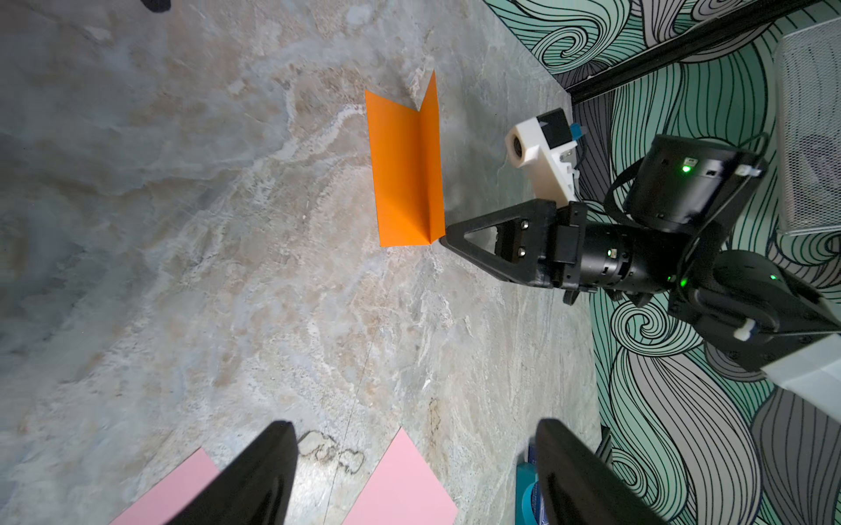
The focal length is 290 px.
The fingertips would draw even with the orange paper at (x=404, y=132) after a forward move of 22.8 centimetres.
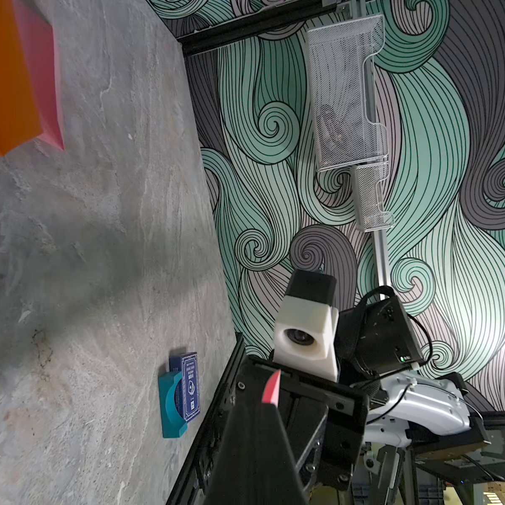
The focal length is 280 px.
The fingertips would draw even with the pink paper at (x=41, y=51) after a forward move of 26.4 centimetres.
